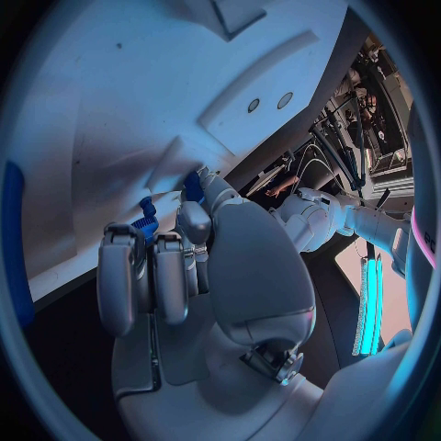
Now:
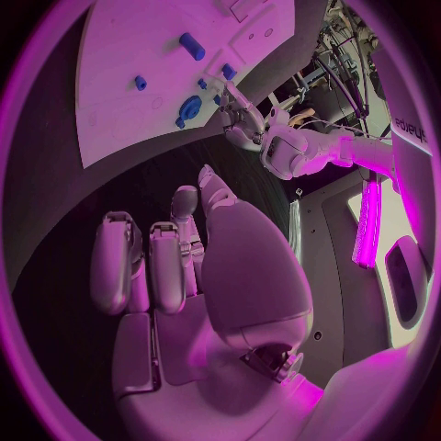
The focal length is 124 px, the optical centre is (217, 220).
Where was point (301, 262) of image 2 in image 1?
hidden
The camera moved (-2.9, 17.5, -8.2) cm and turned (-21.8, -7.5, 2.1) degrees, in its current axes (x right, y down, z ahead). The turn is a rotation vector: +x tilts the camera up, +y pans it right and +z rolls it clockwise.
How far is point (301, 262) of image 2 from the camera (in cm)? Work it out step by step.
Same point in image 1: hidden, so can't triangulate
Depth ~ 140.4 cm
